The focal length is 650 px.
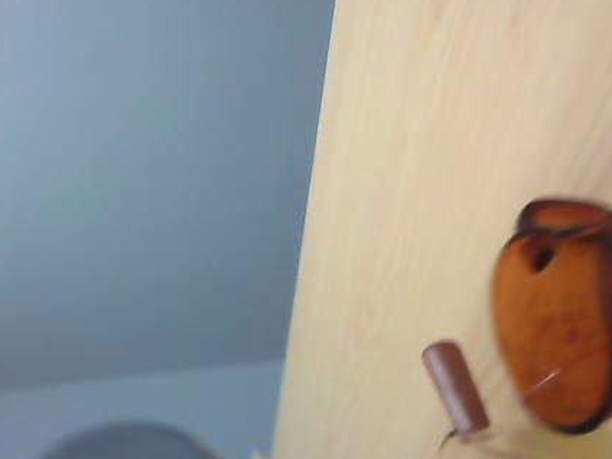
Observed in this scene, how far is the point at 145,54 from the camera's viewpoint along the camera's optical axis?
1662 mm

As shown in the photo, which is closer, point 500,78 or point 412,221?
point 500,78

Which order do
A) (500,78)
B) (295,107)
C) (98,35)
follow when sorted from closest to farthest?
(500,78), (98,35), (295,107)

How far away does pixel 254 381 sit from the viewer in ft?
8.596

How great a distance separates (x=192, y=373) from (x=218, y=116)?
120.8 centimetres

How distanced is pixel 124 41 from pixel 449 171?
4.692 feet

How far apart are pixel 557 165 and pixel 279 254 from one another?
78.48 inches

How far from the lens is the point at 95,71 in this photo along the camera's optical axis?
5.456ft

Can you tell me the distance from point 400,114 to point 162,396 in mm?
2277

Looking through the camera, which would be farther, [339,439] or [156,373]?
[156,373]

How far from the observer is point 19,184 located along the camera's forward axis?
1836mm

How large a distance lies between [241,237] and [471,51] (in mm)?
1850

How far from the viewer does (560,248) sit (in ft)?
0.679

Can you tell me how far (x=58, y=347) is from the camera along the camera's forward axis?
2.335 m

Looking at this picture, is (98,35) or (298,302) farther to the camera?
(98,35)

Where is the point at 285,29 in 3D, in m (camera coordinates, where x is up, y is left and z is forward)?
(0.522, 0.055, 1.708)

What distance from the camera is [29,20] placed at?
1540 mm

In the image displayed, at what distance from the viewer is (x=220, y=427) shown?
243.7 centimetres

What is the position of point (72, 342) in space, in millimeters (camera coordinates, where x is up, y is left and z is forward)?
(-413, 847, 2340)

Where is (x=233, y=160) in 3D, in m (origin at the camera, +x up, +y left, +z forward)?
(0.205, 0.218, 1.947)

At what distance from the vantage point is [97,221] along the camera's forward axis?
1988 mm

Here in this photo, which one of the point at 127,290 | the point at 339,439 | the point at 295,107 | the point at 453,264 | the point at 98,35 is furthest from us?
the point at 127,290

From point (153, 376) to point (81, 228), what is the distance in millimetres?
830
